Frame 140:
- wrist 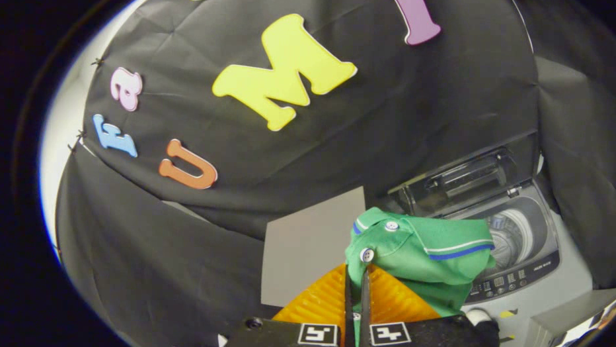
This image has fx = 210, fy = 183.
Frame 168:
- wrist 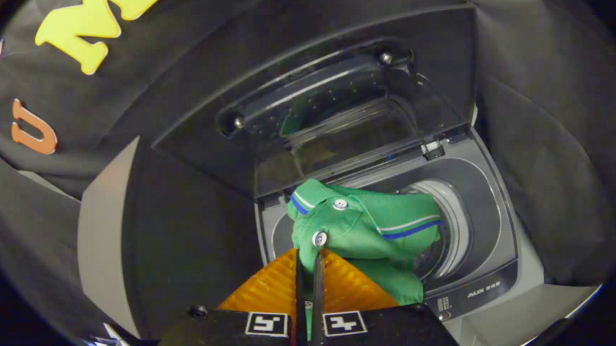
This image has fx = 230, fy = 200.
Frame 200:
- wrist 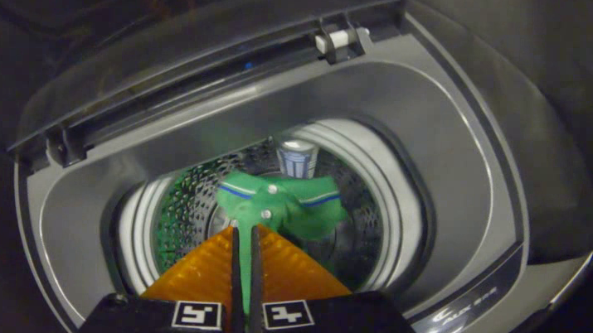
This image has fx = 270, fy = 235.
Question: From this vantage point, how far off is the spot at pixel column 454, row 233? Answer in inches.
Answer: About 6.2 inches

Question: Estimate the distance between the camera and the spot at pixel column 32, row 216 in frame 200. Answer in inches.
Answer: About 5.6 inches

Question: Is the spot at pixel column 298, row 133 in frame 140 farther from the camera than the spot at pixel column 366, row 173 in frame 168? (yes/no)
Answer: Yes

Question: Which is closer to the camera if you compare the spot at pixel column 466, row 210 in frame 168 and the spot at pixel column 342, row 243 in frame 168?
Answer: The spot at pixel column 342, row 243 in frame 168

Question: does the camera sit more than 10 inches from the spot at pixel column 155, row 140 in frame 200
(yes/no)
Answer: No

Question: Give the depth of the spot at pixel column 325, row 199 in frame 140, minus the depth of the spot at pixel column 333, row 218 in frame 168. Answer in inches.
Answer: 33.9 inches

